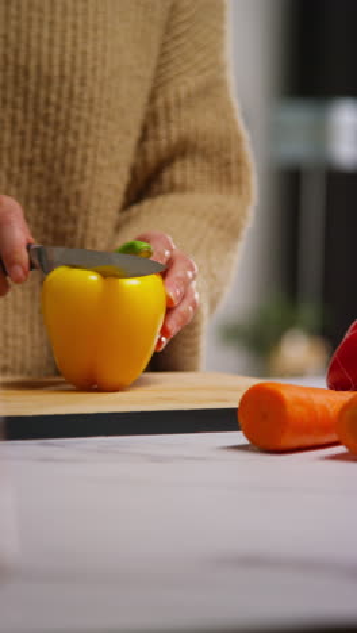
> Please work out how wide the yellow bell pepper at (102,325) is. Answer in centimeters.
8.9 centimetres
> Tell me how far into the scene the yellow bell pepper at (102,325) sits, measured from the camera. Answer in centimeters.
88.5 centimetres
